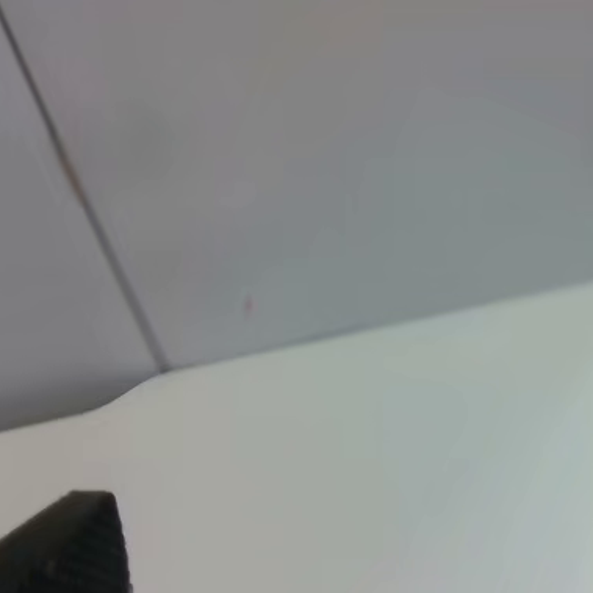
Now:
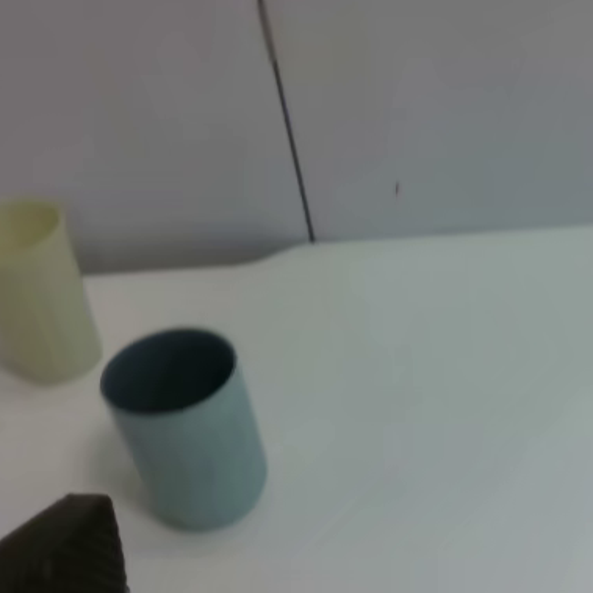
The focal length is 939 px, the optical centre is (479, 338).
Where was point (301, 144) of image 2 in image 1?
[132, 281]
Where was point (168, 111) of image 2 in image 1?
out of view
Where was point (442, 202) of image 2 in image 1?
[300, 314]
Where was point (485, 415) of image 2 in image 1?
[374, 563]
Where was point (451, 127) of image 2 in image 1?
[296, 241]
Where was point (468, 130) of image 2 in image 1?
[315, 241]
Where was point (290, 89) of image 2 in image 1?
[109, 229]
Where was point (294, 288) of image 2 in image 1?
[150, 434]
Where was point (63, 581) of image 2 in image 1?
on the gripper
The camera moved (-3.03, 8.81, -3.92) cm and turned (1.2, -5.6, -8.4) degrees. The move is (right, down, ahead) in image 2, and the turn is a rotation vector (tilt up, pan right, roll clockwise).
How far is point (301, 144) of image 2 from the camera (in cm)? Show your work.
Match in image 1: (132, 281)
Lens distortion: small
Without the rotation = (132, 281) rotated by (-1.2, 5.6, 8.4) degrees = (243, 260)
Disparity in y = 260 - 144 = 116 px
Pixels from centre = 260 - 338 = -78 px
Depth = (focal length · move down - pixels from centre · move ahead) / disparity = (939 · 8.81 - (-78) · (-3.92)) / 116 = (8272.59 - 305.76) / 116 = 7966.83 / 116 = 68.7 cm
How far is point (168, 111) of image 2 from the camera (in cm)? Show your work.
Match in image 1: out of view, so can't triangulate
Depth by eye ≈ 66.9 cm
